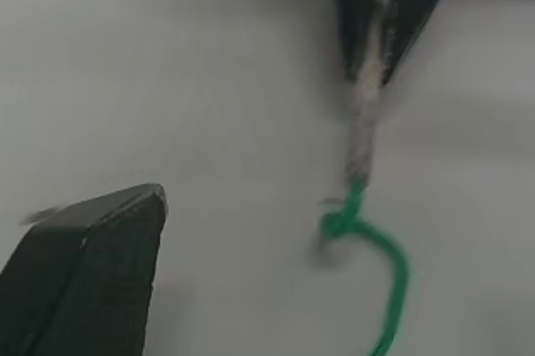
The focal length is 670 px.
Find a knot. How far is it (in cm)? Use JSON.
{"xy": [338, 223], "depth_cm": 14.0}
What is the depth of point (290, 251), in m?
0.14
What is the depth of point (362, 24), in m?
0.15
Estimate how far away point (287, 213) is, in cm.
14.0
